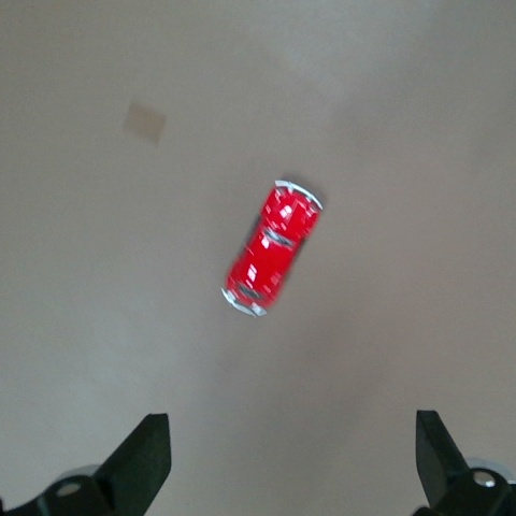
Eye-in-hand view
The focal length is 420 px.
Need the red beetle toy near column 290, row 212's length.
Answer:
approximately 12.1 cm
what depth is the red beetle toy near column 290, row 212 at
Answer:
approximately 34.1 cm
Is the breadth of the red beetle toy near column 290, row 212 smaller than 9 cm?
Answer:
yes
